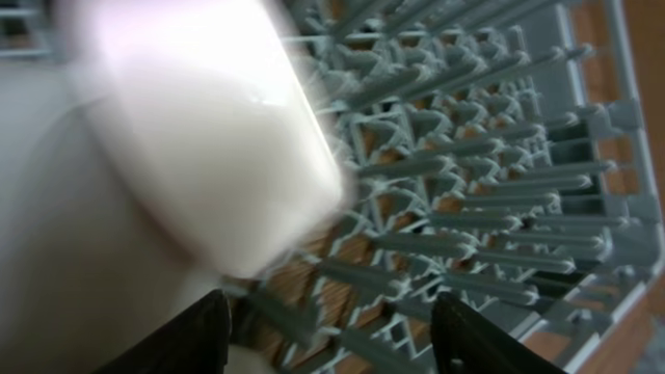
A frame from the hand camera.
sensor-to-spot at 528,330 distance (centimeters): 25.4
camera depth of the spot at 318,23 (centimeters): 24.3
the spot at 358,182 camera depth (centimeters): 25.7
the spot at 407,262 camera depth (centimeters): 27.1
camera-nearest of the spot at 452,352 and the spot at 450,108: spot at 452,352
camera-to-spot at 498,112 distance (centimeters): 32.4
